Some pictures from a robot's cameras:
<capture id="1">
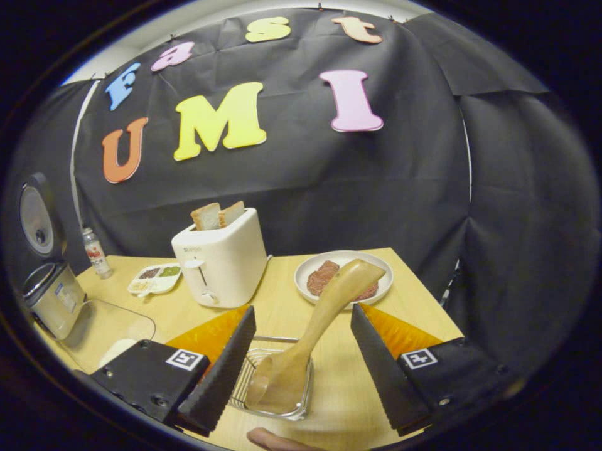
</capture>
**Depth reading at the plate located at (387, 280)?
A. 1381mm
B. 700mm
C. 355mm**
C

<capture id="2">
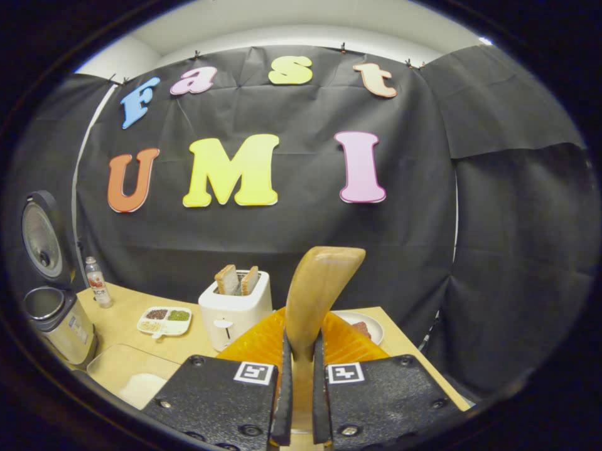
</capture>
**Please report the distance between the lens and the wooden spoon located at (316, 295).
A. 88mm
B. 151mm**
A

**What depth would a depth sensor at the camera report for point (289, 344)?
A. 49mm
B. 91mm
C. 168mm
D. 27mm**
B

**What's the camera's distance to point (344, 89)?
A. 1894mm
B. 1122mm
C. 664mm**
C

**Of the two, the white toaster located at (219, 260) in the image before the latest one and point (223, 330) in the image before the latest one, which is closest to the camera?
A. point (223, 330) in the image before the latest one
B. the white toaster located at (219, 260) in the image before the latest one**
A

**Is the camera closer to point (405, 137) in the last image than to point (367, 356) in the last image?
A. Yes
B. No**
B

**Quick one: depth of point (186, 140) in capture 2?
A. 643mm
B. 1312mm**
A

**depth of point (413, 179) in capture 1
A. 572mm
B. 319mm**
A

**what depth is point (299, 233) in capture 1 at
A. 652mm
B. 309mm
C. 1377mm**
A

